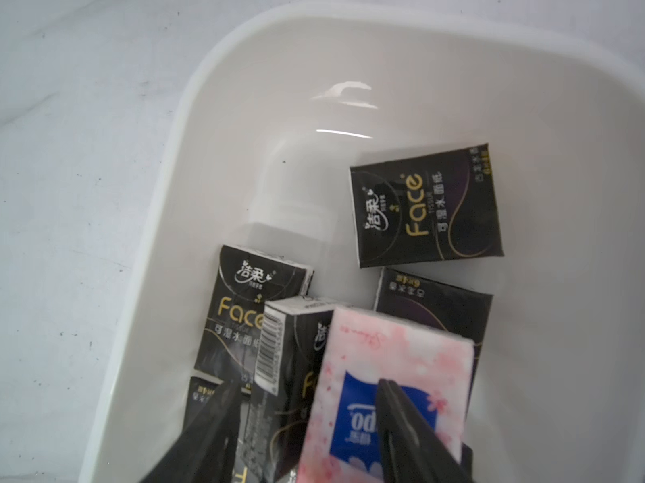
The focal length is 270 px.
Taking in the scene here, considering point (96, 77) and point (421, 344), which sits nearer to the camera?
point (421, 344)

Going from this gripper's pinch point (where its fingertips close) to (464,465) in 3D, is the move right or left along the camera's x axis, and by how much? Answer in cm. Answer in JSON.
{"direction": "right", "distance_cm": 6.8}

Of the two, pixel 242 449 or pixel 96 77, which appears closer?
pixel 242 449

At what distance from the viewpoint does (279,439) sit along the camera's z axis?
0.349ft

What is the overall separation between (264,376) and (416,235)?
0.284 feet

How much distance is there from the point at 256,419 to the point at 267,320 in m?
0.038

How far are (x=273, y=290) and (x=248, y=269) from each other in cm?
1.6

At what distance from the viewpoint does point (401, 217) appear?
126 millimetres

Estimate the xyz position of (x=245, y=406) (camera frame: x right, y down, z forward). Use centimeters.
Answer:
(-3.7, 7.4, 12.8)

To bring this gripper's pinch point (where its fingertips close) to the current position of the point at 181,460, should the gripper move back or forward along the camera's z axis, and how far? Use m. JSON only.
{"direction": "back", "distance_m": 0.036}

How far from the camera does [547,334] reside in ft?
0.455

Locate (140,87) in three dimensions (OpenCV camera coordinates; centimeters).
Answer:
(-12.0, -9.5, 17.2)

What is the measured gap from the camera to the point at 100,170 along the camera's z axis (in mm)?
174

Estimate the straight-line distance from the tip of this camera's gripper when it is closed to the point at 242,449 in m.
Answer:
0.056

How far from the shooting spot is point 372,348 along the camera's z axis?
0.328ft

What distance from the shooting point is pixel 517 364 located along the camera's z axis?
0.460 ft

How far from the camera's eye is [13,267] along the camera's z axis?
0.179 metres

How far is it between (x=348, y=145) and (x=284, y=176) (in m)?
0.040

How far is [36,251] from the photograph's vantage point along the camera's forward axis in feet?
0.580

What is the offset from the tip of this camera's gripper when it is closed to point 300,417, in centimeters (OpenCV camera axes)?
(-0.5, 1.6, 1.5)

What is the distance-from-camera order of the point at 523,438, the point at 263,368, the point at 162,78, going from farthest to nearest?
the point at 162,78 > the point at 523,438 > the point at 263,368

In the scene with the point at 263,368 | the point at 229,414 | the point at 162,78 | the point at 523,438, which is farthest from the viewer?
the point at 162,78

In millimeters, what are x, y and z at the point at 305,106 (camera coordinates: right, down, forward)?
(-11, -73, 156)

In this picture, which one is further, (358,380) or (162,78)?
(162,78)

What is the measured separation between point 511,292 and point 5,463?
0.334 meters

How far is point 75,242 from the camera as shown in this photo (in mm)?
174

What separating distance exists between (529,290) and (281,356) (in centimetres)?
12.6
